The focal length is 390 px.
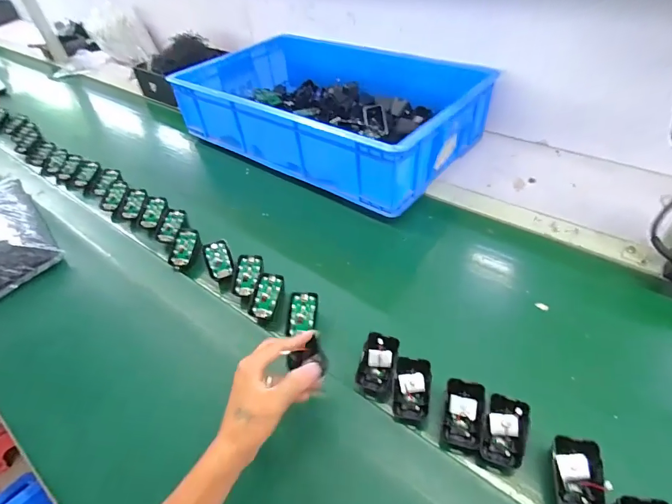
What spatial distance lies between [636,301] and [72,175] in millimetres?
1145

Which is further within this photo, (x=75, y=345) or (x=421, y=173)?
(x=421, y=173)

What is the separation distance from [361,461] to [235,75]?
3.249 ft

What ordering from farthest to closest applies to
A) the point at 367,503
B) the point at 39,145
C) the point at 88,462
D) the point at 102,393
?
the point at 39,145 > the point at 102,393 > the point at 88,462 > the point at 367,503

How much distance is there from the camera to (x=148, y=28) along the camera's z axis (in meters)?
1.50

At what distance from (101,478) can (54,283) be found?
35.2 centimetres

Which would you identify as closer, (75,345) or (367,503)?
(367,503)

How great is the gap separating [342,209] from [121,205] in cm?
45.5

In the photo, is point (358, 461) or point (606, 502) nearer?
point (606, 502)

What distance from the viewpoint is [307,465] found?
1.521ft

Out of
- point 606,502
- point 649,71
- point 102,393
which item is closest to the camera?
point 606,502

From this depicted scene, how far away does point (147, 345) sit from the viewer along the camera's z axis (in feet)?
1.94

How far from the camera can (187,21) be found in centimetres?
148.9

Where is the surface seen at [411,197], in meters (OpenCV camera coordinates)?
(0.143, -0.103, 0.738)

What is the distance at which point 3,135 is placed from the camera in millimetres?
1116

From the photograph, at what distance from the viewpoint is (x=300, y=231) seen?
75.8cm

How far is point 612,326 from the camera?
2.140ft

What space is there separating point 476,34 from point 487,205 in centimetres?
44.7

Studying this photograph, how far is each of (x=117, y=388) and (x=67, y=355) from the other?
0.299 feet

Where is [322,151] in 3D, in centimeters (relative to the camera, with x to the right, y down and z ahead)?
(-2.6, -18.6, 71.9)

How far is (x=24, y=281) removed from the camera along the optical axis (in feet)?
2.22

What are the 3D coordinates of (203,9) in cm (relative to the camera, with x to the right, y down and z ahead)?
(-50.4, -92.3, 148.1)

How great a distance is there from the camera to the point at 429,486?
0.42m
